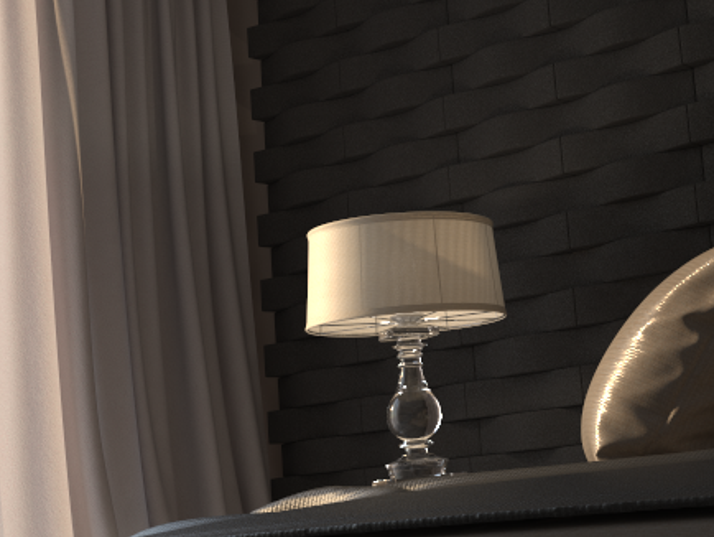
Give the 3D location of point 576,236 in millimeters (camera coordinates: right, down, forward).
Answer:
(557, -81, 3695)

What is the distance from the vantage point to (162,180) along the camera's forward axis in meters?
4.51

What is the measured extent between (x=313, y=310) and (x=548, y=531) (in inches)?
83.7

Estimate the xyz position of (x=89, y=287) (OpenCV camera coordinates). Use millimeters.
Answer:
(-707, 48, 4186)

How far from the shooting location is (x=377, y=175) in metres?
4.25

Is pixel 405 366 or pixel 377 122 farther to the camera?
pixel 377 122

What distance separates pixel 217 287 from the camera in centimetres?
456

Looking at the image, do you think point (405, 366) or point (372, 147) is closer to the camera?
point (405, 366)

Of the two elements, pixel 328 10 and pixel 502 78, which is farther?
pixel 328 10

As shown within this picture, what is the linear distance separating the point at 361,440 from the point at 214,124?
110 cm

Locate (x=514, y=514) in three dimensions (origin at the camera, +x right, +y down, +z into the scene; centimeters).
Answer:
(14, 22, 131)

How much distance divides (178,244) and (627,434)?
96.3 inches

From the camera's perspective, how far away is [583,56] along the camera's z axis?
12.2ft

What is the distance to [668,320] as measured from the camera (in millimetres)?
2196

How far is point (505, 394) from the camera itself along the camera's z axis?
12.7ft

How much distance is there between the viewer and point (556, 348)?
3.75m

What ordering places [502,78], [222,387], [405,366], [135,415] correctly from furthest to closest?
1. [222,387]
2. [135,415]
3. [502,78]
4. [405,366]

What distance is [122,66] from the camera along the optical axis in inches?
172

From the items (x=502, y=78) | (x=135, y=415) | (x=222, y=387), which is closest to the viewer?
(x=502, y=78)

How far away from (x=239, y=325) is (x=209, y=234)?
11.7 inches

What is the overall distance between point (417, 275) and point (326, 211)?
120cm

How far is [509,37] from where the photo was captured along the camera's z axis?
394 centimetres

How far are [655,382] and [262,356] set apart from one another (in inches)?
103
